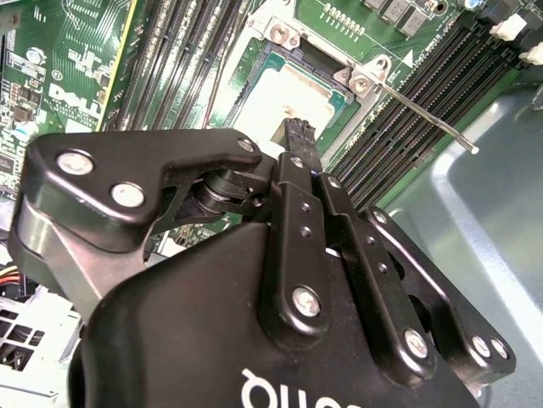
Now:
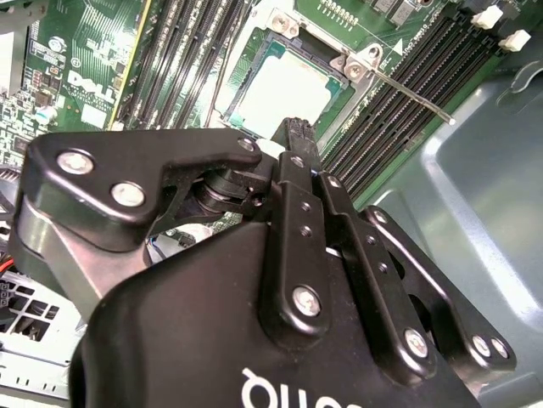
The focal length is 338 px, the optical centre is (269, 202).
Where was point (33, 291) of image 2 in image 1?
[17, 314]
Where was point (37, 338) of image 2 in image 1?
[21, 366]
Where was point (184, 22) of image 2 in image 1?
[174, 32]
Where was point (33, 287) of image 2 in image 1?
[17, 311]
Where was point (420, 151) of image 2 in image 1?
[430, 169]
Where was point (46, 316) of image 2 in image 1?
[30, 342]
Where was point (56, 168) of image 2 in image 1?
on the gripper
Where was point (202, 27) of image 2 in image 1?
[193, 38]
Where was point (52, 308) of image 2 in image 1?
[37, 333]
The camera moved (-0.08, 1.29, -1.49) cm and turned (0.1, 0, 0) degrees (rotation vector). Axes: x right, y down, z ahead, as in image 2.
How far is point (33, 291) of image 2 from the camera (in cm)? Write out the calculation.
Same point in image 1: (17, 314)
Lens distortion: small
Corrected for the turn = (17, 314) rotated by (-0.1, 0, 0) degrees = (17, 315)
Parallax in y = 315 - 291 = 24 px
Pixels from centre = 315 - 202 = 113 px
Depth = (focal length * move down - pixels from centre * move ahead) / parallax = (338 * 1.29 - 113 * (-1.49)) / 24 = (436.02 - (-168.37)) / 24 = 604.39 / 24 = 25.2 cm
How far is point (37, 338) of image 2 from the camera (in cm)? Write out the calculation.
Same point in image 1: (21, 366)
Lens distortion: small
Corrected for the turn = (21, 366) rotated by (-0.1, 0, 0) degrees = (21, 367)
Parallax in y = 367 - 338 = 29 px
Pixels from centre = 367 - 202 = 165 px
Depth = (focal length * move down - pixels from centre * move ahead) / parallax = (338 * 1.29 - 165 * (-1.49)) / 29 = (436.02 - (-245.85)) / 29 = 681.87 / 29 = 23.5 cm
